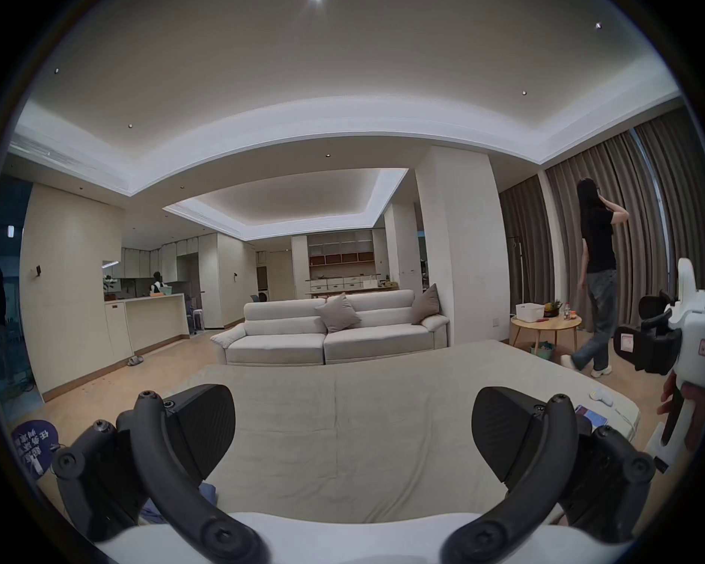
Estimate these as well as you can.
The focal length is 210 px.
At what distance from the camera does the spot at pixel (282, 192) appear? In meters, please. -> approximately 3.61m
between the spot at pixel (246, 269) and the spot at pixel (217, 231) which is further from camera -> the spot at pixel (246, 269)
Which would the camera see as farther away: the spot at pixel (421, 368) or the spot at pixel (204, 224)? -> the spot at pixel (204, 224)
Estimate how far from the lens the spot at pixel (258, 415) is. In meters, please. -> approximately 0.67m
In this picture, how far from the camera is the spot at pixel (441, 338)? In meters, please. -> approximately 2.09m
